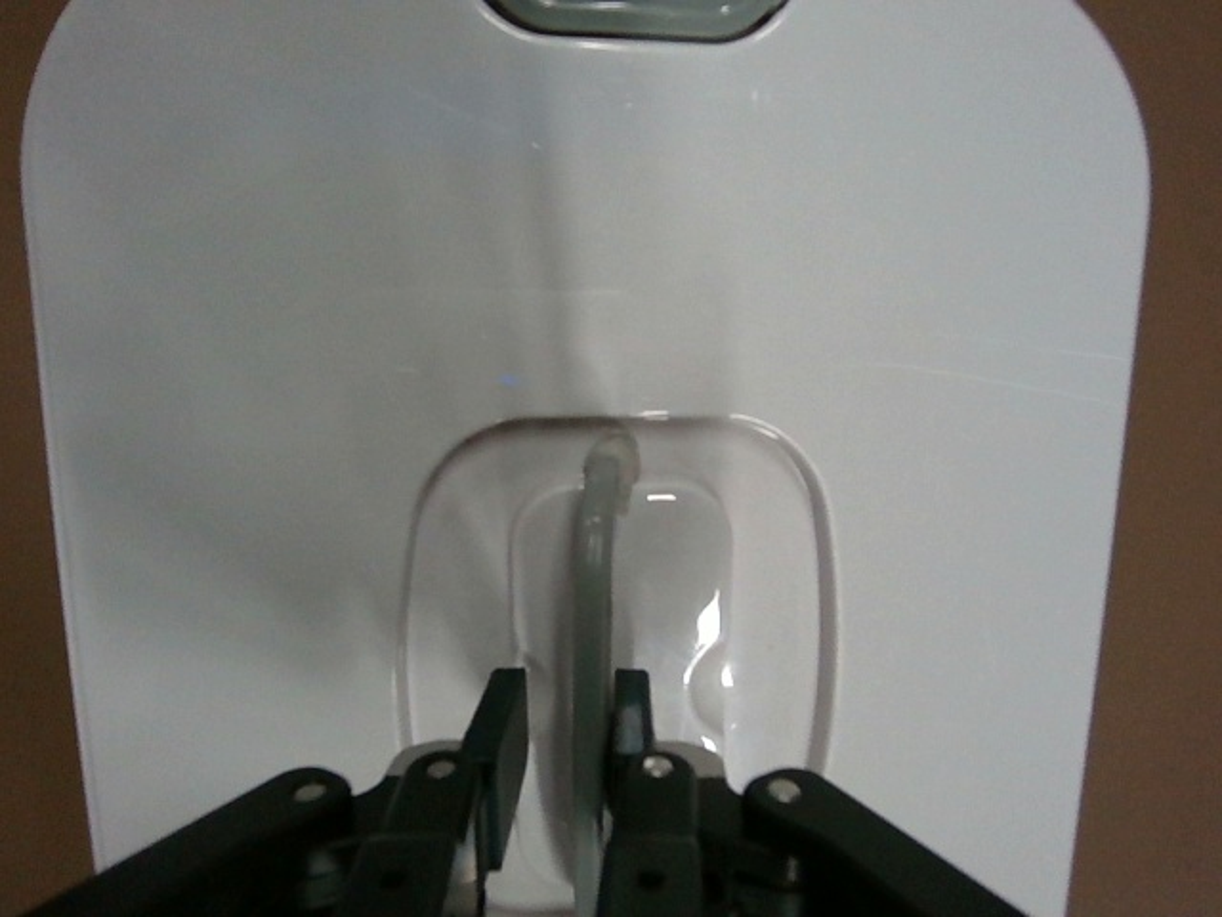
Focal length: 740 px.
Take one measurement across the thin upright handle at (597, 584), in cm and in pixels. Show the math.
True size ≈ 11.3 cm
Opposite edges: (572, 854), (611, 435)
Size in pixels = √((611 − 572)² + (854 − 435)²) = 421 px
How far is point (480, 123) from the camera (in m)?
0.161
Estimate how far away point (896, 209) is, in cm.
17.5
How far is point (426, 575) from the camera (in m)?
0.185
